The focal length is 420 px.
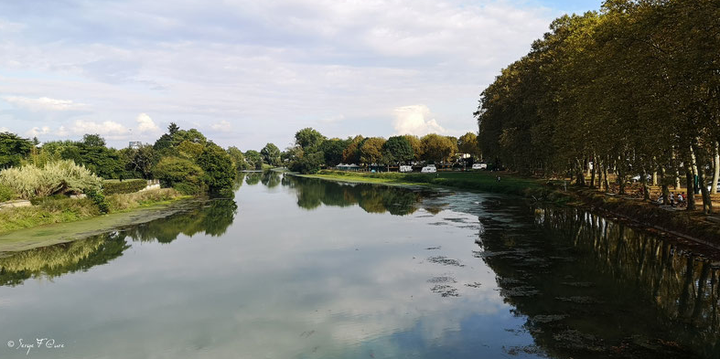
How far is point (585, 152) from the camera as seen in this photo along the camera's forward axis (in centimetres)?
4372

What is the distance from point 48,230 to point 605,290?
4071 cm

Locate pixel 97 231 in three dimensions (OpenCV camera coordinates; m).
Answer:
(-22.64, 4.50, 36.69)

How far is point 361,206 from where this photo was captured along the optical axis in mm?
58262

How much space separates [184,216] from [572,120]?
140 ft

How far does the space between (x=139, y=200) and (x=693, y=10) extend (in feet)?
195

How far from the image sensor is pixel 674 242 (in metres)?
27.3

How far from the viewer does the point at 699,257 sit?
23.5 metres

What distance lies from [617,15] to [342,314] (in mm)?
33551

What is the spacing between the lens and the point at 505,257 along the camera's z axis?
26.2m

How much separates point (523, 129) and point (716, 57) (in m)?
36.5

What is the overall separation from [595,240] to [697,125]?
381 inches

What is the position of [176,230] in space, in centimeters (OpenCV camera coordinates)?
(-1692, 472, 3914)

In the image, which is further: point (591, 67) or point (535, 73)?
point (535, 73)

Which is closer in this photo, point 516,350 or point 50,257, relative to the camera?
point 516,350

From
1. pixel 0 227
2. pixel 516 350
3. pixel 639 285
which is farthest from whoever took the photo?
pixel 0 227

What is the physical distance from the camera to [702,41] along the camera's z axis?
72.9 ft

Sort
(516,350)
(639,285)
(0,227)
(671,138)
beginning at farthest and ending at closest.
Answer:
(0,227), (671,138), (639,285), (516,350)

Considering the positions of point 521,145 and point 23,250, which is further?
point 521,145

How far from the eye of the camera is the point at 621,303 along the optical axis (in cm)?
1735

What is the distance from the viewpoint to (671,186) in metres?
44.2

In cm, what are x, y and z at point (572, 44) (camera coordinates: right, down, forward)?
(2195, -1400, 4372)

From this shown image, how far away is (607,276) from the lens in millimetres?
21393
